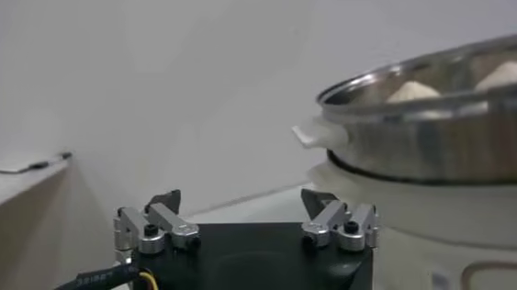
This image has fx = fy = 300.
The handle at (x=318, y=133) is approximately 4.5cm in width.
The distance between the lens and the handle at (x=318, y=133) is 31.8cm.
